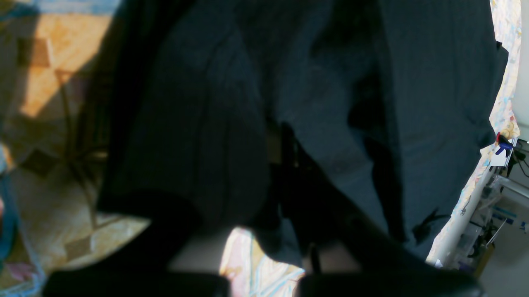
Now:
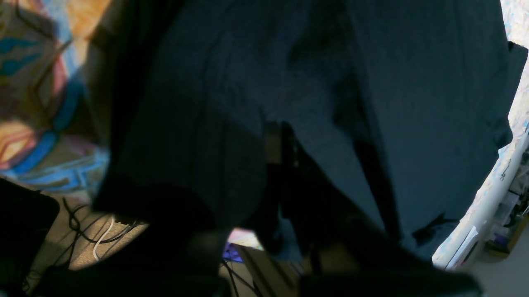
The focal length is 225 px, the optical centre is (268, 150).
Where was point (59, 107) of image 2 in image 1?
moved
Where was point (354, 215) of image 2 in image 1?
on the gripper
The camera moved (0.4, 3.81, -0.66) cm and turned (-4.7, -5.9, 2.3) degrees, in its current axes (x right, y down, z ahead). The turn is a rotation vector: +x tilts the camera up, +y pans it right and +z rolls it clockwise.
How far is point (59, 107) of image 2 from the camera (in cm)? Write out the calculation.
Match in image 1: it moved, so can't triangulate
Depth ≈ 8.3 cm
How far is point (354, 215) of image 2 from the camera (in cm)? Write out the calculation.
Match in image 1: it moves with the camera, so can't triangulate
Depth ≈ 7.0 cm
